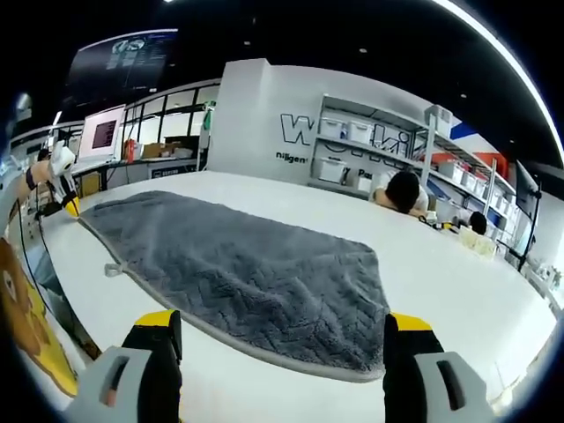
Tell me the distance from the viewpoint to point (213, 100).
2949 millimetres

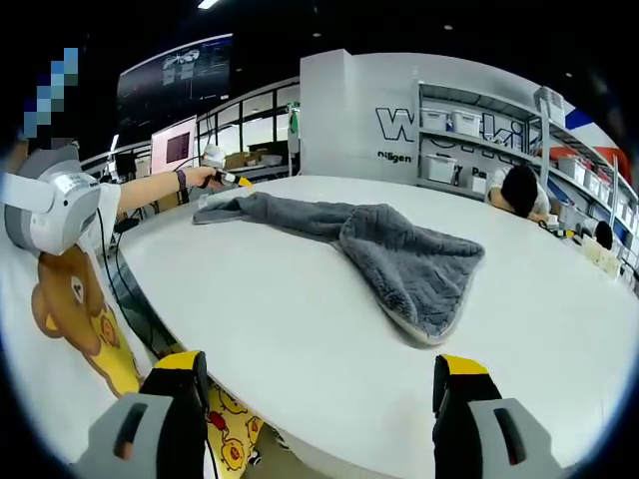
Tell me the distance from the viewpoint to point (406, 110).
1985 millimetres

